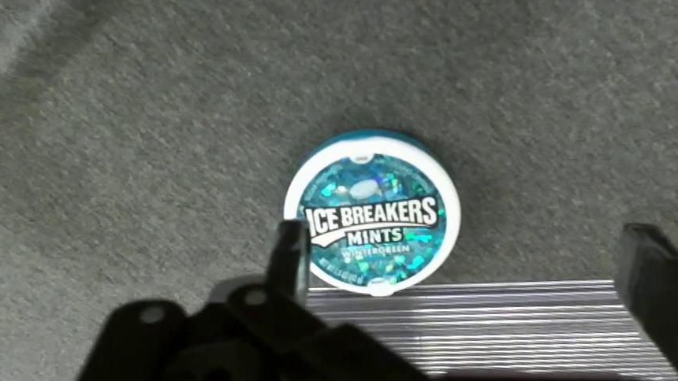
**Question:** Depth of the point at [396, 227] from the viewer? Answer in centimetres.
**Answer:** 25.9 centimetres

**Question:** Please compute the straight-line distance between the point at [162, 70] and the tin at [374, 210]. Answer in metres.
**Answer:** 0.109 metres

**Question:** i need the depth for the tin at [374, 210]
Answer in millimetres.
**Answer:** 256 millimetres

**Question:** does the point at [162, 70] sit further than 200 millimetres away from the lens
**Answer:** yes

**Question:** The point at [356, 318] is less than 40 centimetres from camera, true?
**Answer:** yes

